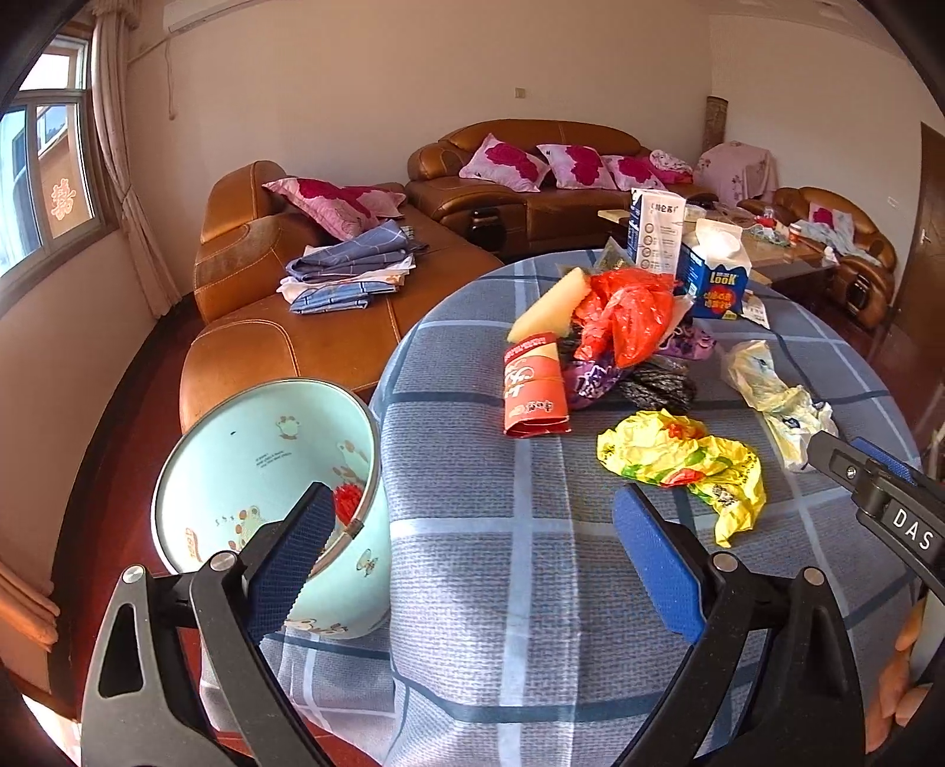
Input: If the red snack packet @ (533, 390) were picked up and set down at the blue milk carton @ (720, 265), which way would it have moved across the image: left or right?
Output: Right.
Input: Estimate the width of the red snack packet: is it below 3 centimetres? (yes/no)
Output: No.
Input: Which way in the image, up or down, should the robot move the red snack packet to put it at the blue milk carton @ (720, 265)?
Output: Up.
